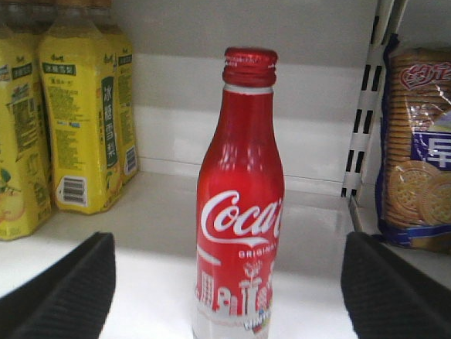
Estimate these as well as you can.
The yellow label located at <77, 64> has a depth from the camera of 34.4 cm.
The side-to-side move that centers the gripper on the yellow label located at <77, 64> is 13.3 cm to the left.
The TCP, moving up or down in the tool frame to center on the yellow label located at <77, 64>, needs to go 3.0 cm up.
